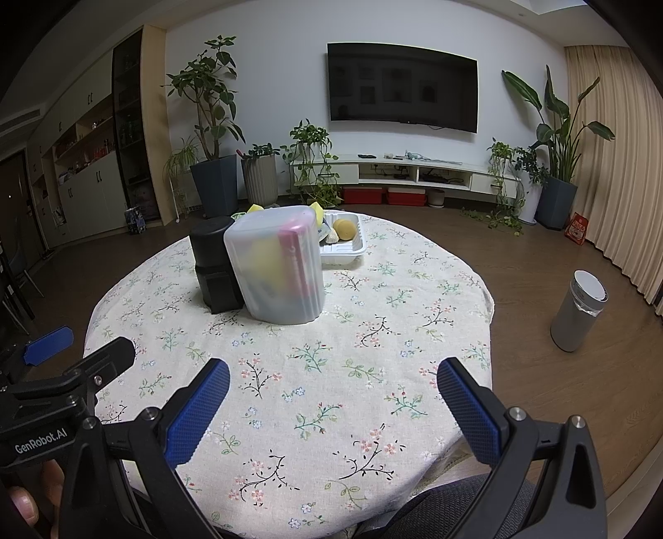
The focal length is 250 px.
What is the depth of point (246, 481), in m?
0.16
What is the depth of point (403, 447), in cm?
18.0
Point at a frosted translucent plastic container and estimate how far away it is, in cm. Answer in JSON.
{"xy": [275, 263], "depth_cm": 27.1}
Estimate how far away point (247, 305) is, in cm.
31.8
